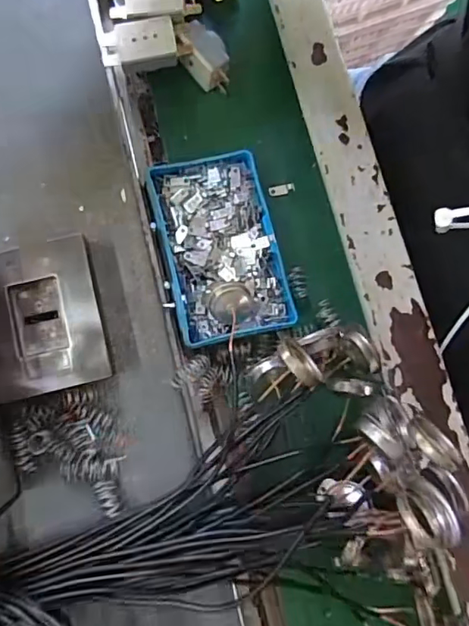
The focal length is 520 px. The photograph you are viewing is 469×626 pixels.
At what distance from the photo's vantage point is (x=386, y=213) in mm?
360

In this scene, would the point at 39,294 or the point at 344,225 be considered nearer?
the point at 39,294

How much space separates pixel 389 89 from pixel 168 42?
0.581 ft

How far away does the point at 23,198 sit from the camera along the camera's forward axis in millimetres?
294

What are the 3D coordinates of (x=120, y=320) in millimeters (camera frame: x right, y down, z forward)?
(-67, 4, 297)

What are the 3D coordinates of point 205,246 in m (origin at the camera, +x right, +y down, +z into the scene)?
(-0.019, -0.043, 0.325)

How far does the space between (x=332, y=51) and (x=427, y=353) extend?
217mm

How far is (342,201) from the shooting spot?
35.5 centimetres

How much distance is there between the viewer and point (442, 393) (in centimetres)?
35.2

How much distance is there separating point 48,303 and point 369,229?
0.704 feet

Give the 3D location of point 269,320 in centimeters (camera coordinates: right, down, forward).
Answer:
(2.0, 0.3, 32.7)

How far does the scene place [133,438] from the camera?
0.295 meters

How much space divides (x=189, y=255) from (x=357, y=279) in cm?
11.4

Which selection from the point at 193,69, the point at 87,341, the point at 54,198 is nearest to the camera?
the point at 87,341

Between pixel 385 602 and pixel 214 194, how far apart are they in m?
0.242

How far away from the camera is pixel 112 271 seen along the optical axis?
0.985 ft

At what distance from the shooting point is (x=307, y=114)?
0.360 m

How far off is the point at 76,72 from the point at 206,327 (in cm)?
18.6

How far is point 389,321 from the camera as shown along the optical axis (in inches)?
13.87

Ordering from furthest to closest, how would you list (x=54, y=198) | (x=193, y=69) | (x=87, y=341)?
(x=193, y=69) > (x=54, y=198) > (x=87, y=341)

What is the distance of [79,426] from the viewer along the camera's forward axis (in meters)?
0.278

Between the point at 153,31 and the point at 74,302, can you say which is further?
the point at 153,31
